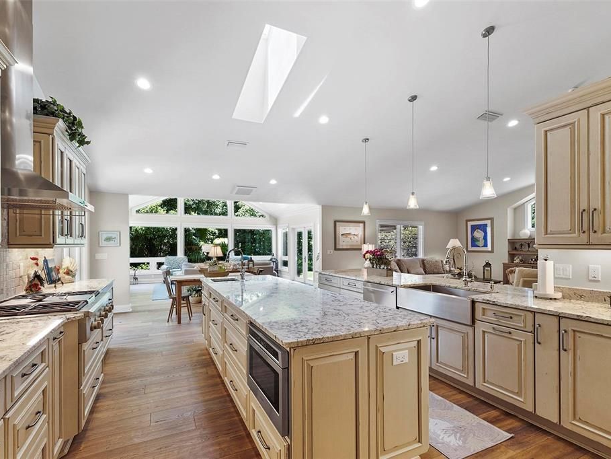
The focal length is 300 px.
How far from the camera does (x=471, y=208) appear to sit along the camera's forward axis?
8.82 metres

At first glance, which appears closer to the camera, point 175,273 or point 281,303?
point 281,303

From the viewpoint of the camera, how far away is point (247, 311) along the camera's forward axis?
2.01m

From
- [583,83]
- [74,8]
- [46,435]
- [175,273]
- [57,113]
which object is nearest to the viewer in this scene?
[46,435]

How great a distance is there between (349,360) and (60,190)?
1.94m

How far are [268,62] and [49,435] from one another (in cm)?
369

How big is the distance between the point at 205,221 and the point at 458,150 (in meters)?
8.73

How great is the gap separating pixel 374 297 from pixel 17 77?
12.4ft

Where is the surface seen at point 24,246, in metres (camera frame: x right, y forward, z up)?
(-2.18, 2.28, -0.13)

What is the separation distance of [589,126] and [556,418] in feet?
6.64

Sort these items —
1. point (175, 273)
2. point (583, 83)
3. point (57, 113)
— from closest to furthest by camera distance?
point (57, 113) < point (583, 83) < point (175, 273)

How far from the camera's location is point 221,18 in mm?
2174

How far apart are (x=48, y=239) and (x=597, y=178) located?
13.3ft

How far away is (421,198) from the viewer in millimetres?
7528

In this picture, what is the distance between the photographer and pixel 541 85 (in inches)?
137

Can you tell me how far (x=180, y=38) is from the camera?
2.31 metres

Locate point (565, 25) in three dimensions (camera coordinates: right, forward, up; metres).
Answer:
(2.18, 2.57, 1.71)

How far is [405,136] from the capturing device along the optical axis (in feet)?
14.6

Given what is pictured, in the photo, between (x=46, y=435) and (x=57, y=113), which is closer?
(x=46, y=435)

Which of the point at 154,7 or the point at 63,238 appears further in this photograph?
the point at 63,238

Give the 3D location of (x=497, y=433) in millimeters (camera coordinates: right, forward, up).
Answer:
(1366, 2176, -1454)

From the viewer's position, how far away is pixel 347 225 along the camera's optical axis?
7824mm

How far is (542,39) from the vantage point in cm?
271
